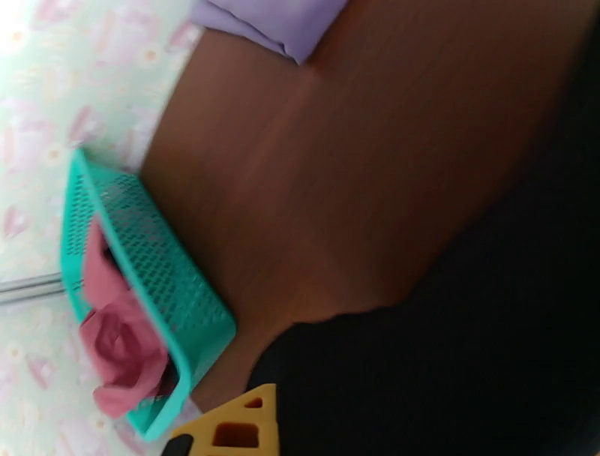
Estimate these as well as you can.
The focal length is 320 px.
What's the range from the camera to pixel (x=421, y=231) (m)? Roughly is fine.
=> 0.21 meters
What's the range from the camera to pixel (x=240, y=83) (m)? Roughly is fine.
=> 0.30 meters
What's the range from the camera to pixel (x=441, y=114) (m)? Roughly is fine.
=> 0.19 meters
